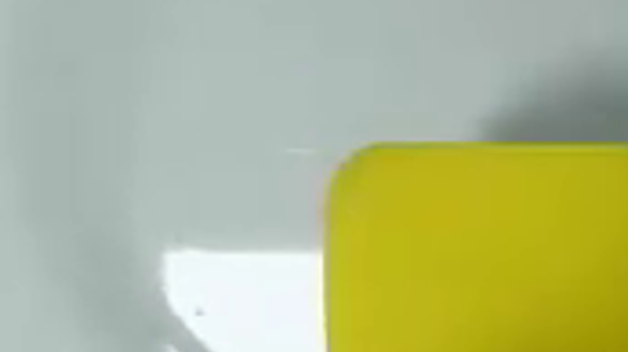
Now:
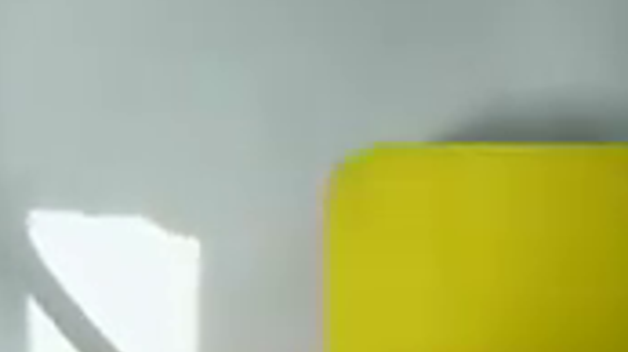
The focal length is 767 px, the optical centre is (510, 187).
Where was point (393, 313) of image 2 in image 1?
moved
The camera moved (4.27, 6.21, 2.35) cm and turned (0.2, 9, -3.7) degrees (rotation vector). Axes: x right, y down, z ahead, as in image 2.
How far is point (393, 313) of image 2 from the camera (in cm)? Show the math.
Same point in image 1: it moved, so can't triangulate
Estimated depth ≈ 9.0 cm
